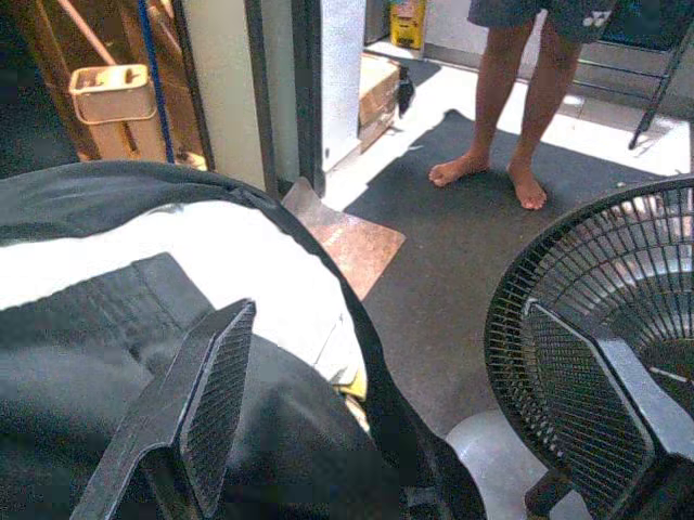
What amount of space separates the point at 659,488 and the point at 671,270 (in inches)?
13.74

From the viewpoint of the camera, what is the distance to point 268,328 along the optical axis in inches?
9.57

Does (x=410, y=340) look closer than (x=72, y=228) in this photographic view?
No

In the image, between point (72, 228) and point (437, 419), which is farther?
point (437, 419)

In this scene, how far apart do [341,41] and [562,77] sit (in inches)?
22.64

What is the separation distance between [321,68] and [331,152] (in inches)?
9.29

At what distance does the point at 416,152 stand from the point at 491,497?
1.038 meters

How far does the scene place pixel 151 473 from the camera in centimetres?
6.6

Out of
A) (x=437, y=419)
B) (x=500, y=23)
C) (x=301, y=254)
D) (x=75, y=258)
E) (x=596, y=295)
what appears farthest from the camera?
(x=500, y=23)

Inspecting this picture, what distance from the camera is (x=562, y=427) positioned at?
0.097m

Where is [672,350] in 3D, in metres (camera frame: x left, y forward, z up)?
(-0.267, 0.355, -0.076)

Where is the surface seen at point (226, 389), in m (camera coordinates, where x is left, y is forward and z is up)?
(0.024, 0.089, -0.027)

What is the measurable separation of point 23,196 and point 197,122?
3.076 ft

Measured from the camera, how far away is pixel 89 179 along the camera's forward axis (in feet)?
0.908

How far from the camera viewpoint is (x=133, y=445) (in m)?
0.067

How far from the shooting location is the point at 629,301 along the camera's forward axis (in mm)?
366

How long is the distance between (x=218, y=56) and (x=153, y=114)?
0.327m

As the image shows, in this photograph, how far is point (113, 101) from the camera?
111.3 centimetres

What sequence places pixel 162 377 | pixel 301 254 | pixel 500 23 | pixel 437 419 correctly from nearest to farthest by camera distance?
pixel 162 377, pixel 301 254, pixel 437 419, pixel 500 23

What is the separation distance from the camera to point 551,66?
43.64 inches

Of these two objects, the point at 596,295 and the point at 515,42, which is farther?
the point at 515,42

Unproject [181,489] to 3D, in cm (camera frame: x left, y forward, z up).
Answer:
(2.7, 7.2, -3.8)

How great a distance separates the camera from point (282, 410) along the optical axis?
18.5cm
